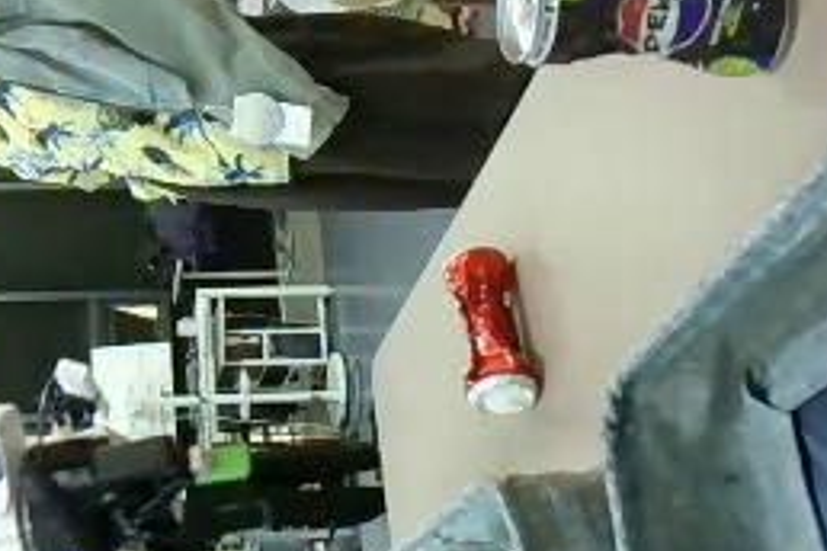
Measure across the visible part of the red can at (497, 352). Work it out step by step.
Actual size ≈ 12.8 cm
Edge pixels: (479, 247), (507, 411)
Size in the image = sqrt((507 - 479)^2 + (411 - 247)^2) = 166 px
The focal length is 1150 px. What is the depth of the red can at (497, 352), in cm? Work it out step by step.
Distance from the camera = focal length * actual size / size in the image = 1150 * 12.8 / 166 = 88.7 cm
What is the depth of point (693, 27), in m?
0.496
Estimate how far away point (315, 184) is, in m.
1.839
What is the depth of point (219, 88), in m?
1.654
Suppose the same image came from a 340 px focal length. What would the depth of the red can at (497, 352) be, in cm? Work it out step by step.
Distance from the camera = focal length * actual size / size in the image = 340 * 12.8 / 166 = 26.2 cm
